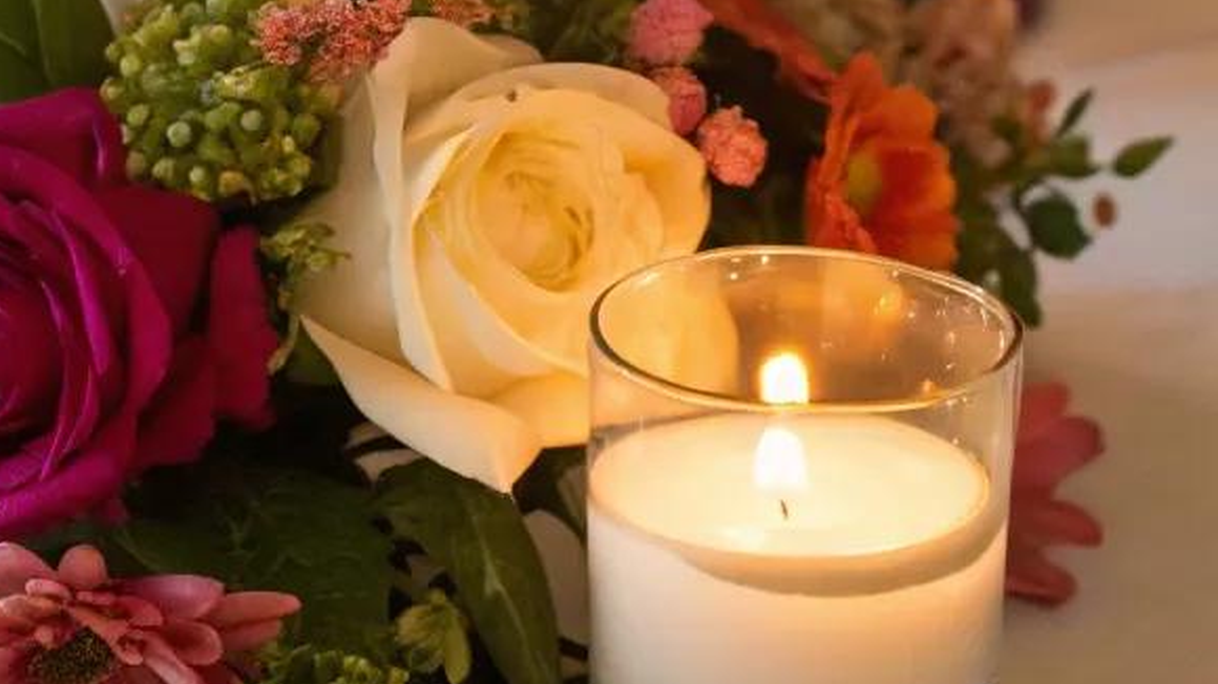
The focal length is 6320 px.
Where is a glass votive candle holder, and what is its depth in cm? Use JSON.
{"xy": [796, 552], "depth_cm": 93.5}
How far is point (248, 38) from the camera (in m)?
0.961
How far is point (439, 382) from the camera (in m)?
0.950
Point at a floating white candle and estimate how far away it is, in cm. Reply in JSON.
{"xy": [794, 590], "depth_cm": 93.2}
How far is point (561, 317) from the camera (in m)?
0.958
